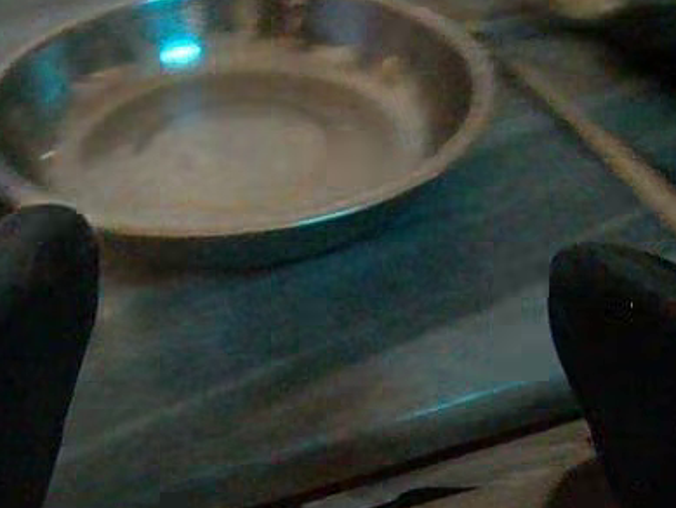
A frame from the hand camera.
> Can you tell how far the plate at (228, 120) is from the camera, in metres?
Roughly 0.233m.
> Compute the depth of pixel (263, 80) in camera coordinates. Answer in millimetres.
Roughly 247mm.
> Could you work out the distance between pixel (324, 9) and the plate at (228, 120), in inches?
Roughly 2.3in.
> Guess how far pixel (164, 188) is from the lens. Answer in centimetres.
Roughly 20.6cm.
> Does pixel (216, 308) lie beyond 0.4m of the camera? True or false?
False.
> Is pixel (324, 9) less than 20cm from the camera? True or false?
False.
